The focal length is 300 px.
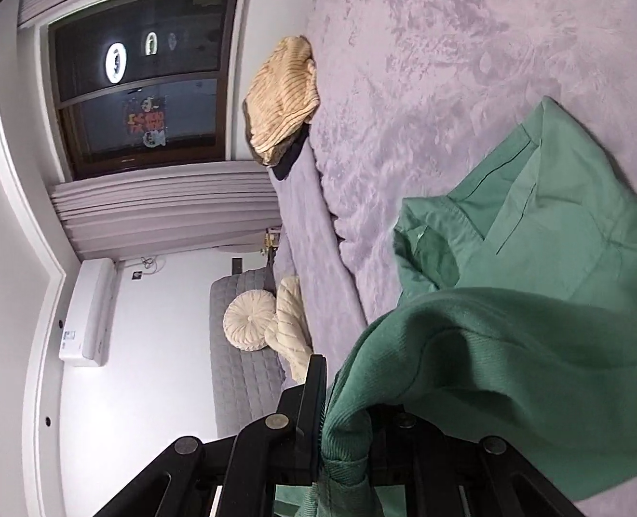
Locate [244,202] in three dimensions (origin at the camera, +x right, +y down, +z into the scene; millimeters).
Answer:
(-537, -408, 2063)

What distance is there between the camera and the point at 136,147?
178.8 centimetres

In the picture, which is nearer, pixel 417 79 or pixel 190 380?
pixel 417 79

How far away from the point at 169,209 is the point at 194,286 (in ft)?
2.005

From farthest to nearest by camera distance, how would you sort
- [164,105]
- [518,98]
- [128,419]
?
[164,105], [128,419], [518,98]

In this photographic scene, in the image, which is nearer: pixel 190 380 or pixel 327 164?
pixel 327 164

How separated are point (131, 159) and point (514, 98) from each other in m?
2.352

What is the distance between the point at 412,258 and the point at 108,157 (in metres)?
2.369

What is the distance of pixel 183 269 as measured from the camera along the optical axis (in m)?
2.198

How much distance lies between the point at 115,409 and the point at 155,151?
71.09 inches

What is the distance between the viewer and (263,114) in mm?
967

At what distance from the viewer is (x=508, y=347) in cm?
7.1

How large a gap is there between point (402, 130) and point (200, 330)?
6.100 feet

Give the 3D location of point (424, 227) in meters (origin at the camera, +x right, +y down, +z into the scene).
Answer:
(0.126, -0.039, 0.337)

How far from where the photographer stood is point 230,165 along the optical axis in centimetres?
185.2

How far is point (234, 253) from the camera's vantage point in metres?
2.374

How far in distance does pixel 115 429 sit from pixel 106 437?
9.8cm

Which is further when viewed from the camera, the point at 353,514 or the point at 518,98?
the point at 518,98

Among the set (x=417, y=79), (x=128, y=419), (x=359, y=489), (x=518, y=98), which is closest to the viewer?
(x=359, y=489)

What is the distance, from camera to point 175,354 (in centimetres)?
170.5

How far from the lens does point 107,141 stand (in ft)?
5.430

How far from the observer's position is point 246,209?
2.125 m

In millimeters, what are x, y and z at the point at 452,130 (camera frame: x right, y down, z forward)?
(147, -147, 284)
